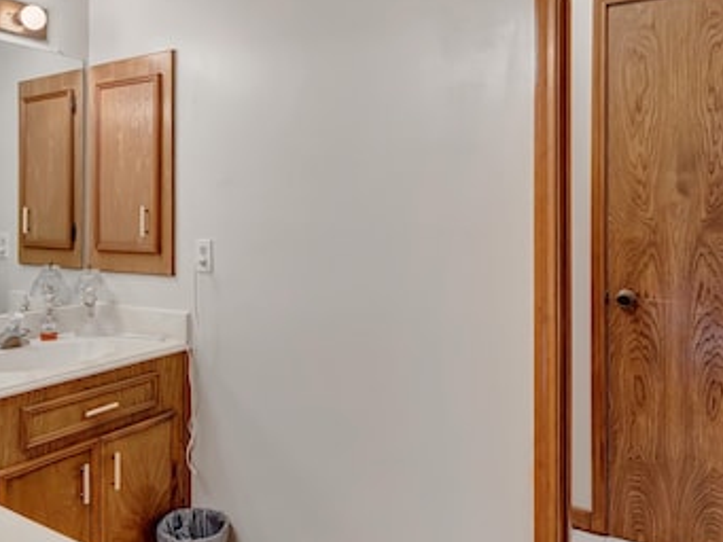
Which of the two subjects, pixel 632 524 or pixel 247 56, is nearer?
pixel 247 56

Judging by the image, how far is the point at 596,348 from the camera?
2.91 m

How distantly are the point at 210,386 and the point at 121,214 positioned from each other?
74 cm

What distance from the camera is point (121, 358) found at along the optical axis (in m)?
2.13

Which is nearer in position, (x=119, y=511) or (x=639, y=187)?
(x=119, y=511)

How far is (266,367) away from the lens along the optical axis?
2273 millimetres

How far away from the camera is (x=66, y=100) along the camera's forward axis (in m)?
2.49

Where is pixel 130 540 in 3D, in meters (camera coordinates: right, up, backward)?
(-0.76, -0.88, -2.21)

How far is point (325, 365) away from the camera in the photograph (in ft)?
7.09

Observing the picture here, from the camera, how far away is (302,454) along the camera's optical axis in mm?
2224

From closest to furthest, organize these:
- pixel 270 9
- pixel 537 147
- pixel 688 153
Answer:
pixel 537 147 → pixel 270 9 → pixel 688 153

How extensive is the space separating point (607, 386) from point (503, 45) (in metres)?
1.62

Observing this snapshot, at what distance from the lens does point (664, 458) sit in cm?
286

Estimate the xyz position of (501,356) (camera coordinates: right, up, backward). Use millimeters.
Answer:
(354, -218, -1901)

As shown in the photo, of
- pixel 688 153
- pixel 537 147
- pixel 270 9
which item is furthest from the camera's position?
pixel 688 153

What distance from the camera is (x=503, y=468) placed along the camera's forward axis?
6.32 ft

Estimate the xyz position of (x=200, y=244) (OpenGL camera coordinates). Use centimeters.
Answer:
(-58, 9, -235)

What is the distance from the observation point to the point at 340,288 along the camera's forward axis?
2115 mm

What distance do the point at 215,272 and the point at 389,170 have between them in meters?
0.75

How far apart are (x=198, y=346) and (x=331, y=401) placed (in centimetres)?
57

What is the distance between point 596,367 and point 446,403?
1157mm

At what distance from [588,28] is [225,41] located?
4.96ft
